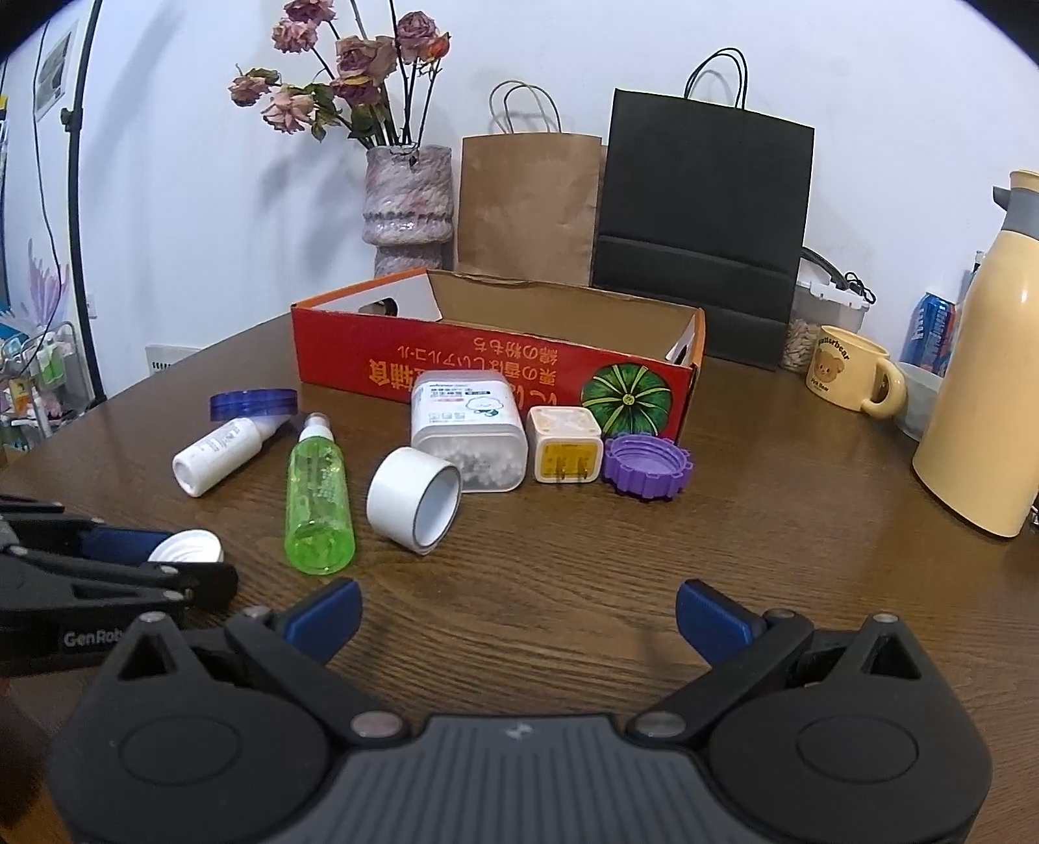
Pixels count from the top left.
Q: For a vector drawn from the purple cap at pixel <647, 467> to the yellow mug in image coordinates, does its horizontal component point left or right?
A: Right
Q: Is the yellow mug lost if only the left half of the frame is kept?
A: Yes
